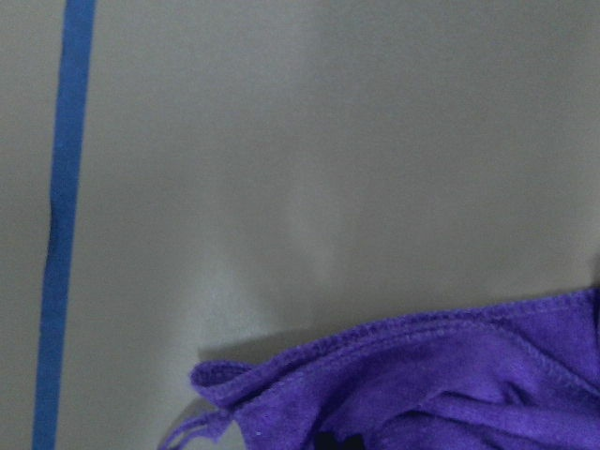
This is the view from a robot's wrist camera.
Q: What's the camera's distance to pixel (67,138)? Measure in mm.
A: Approximately 151mm.
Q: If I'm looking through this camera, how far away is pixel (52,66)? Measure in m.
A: The depth is 0.145m.
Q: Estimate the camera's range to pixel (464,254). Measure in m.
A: Maybe 0.158m.
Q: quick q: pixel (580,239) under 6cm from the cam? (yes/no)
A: No.
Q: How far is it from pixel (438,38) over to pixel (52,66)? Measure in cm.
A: It's about 12.8cm.
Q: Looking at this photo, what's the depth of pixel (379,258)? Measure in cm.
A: Maybe 15.9cm.
